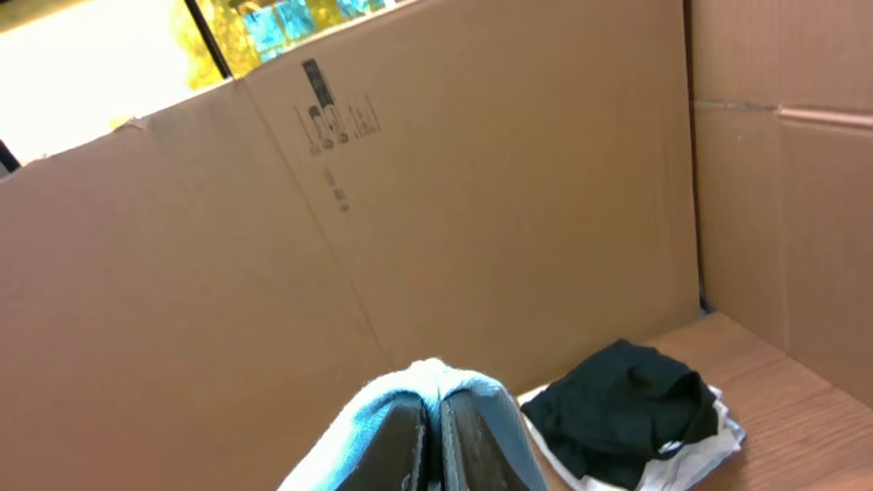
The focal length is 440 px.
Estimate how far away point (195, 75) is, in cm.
191.8
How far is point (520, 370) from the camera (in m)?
0.934
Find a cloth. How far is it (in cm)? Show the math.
Position in the image: (617, 416)
Edge pixels: (560, 460), (689, 370)
Apparent size = √((689 − 560)² + (460 − 370)²) = 157 px
Actual size ≈ 23.6 cm
Depth = focal length × actual size ÷ apparent size = 440 × 23.6 ÷ 157 = 66.1 cm
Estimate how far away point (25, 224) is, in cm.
63.1
